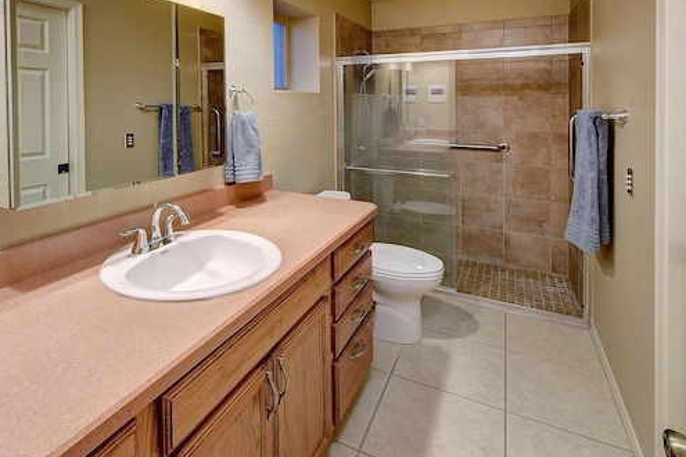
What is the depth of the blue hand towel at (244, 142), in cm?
191.5
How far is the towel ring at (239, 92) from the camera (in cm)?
198.3
